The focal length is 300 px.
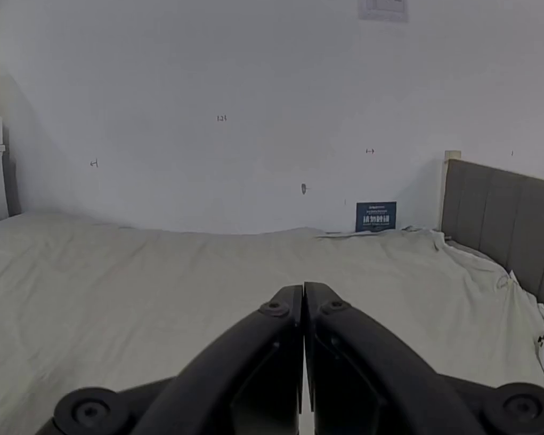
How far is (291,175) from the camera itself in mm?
1219

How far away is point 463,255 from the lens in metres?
0.809

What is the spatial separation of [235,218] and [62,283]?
0.734 metres

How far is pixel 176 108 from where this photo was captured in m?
1.173

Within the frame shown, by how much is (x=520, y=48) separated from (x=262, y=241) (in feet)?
4.950

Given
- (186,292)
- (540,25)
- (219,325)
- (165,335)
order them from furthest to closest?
(540,25) → (186,292) → (219,325) → (165,335)

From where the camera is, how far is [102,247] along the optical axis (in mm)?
1005

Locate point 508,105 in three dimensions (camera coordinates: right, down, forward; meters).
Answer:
(1.100, -0.474, 1.050)

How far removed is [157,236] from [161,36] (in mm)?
834

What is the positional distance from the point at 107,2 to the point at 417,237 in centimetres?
170.3

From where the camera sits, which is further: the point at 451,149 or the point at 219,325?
the point at 451,149

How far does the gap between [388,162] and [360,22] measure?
1.977 feet

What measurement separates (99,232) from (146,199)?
10.20 inches

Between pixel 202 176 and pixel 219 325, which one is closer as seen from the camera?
pixel 219 325

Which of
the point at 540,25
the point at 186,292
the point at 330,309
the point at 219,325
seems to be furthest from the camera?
the point at 540,25

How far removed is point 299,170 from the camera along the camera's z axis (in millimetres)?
1211

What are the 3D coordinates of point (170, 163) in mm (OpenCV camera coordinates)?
(-435, -216, 1240)

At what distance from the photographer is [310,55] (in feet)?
3.518

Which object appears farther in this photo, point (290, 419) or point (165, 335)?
point (165, 335)

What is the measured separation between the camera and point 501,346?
1.490 ft

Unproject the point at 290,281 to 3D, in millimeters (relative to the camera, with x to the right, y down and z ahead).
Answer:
(49, 177, 832)

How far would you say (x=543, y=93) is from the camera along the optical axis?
100.4 centimetres

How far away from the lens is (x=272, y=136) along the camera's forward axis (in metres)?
1.179
